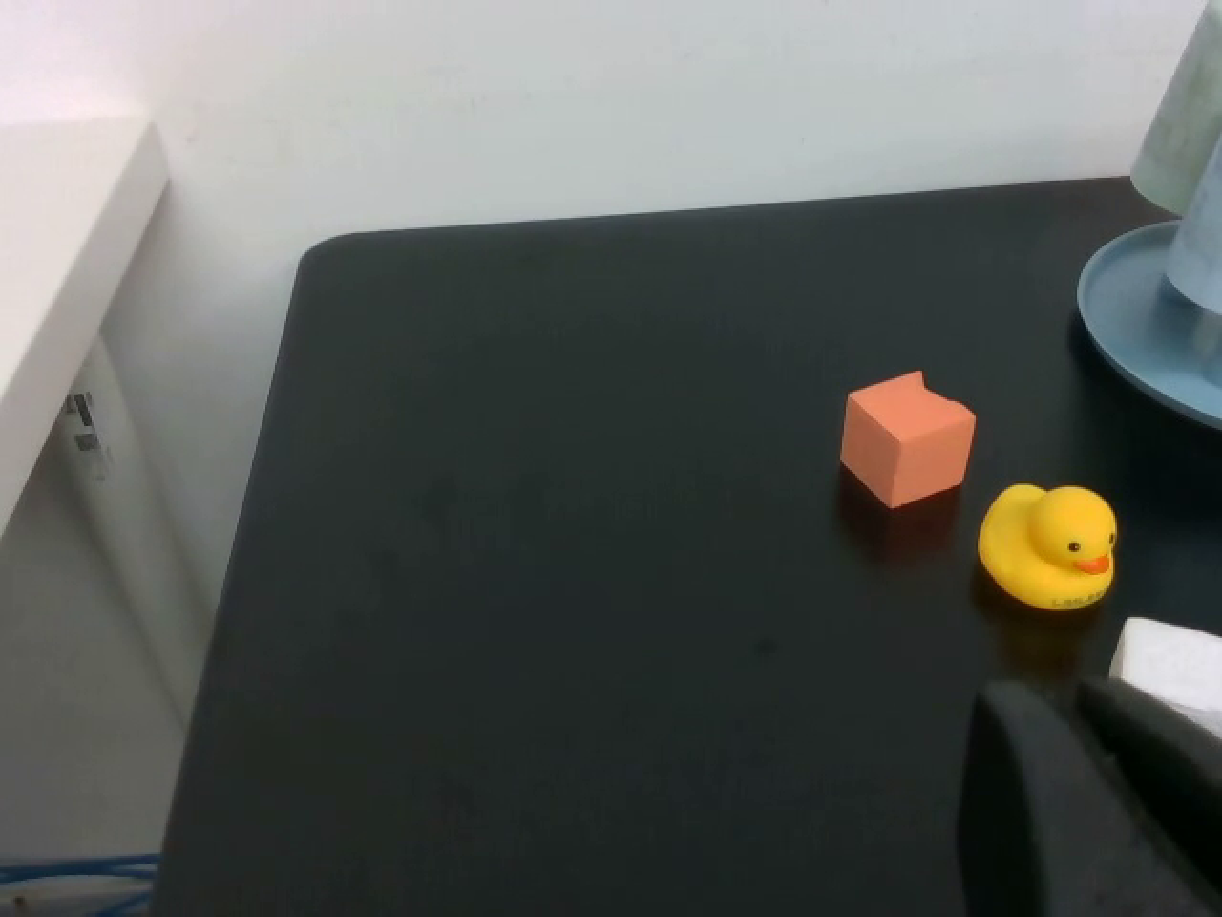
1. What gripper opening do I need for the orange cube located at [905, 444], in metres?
0.058 metres or so.
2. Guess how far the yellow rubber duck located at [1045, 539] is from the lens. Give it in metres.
I'd say 0.453 metres.
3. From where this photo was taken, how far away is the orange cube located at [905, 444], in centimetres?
That's 48.6 centimetres.
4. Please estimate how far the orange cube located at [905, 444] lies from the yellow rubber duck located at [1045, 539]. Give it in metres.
Around 0.068 metres.
